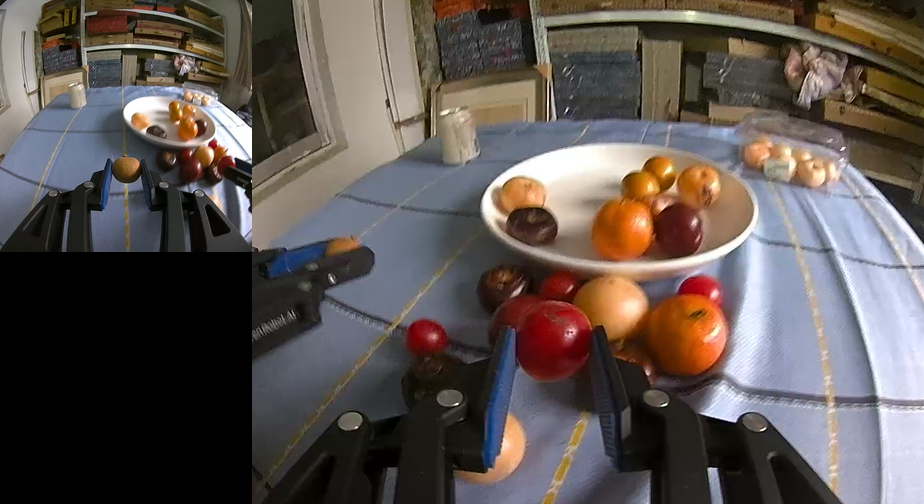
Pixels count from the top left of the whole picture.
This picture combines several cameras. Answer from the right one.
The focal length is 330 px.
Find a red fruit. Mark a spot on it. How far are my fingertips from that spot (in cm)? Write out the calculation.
Where the fingertips would meet: pixel (554, 346), depth ≈ 12.9 cm
Red fruit: pixel (553, 347), depth ≈ 11.8 cm
Forward = object depth - fingertip depth = 11.8 - 12.9 = -1.1 cm
Right of the fingertips ≈ -0.1 cm
Down from the fingertips ≈ -0.3 cm
Distance = sqrt(forward^2 + right^2 + down^2) = sqrt((-1.1)^2 + (-0.1)^2 + (-0.3)^2) = 1.1 cm
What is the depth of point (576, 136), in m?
0.576
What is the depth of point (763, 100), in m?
1.010
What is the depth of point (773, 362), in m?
0.164
